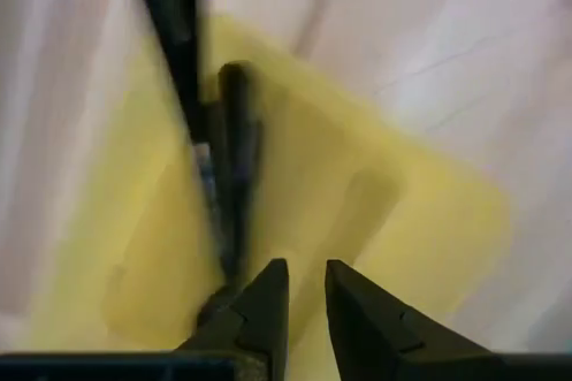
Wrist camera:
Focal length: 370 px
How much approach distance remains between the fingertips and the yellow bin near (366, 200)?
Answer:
approx. 8.0 cm
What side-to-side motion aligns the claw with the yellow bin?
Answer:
right 3.6 cm
